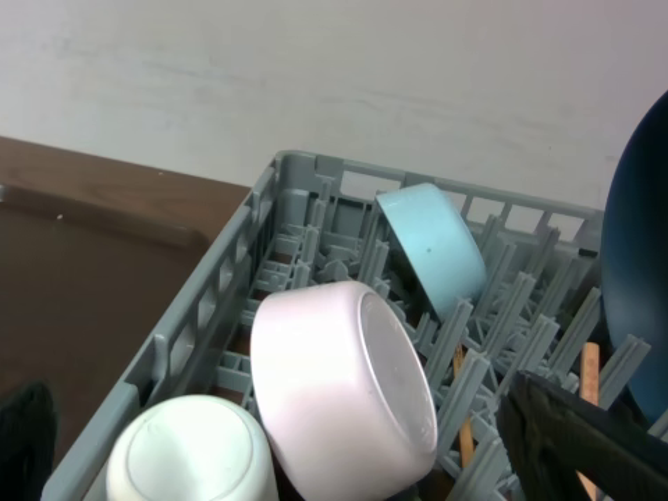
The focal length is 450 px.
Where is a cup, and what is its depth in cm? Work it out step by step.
Position in the image: (184, 452)
Opposite edges: (113, 448), (269, 448)
Size in pixels = 269 − 113 = 156 px
Real size ≈ 5.7 cm
Depth = focal length × real size ÷ size in pixels = 450 × 5.7 ÷ 156 = 16.4 cm
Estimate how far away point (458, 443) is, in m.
0.290
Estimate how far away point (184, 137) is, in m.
0.615
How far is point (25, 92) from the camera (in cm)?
63.2
